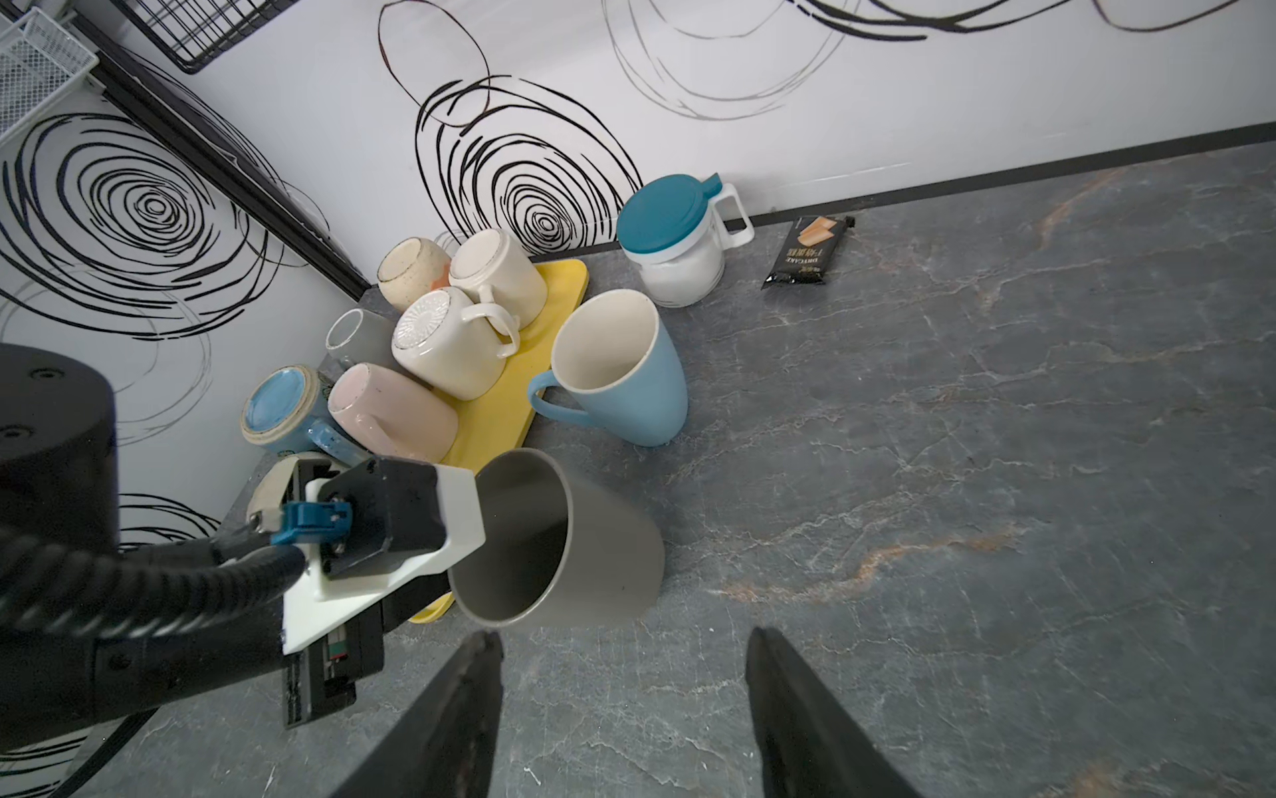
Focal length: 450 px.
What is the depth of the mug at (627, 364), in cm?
32.5
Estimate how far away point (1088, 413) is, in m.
0.258
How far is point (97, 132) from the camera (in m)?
0.547
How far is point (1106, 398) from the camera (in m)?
0.258
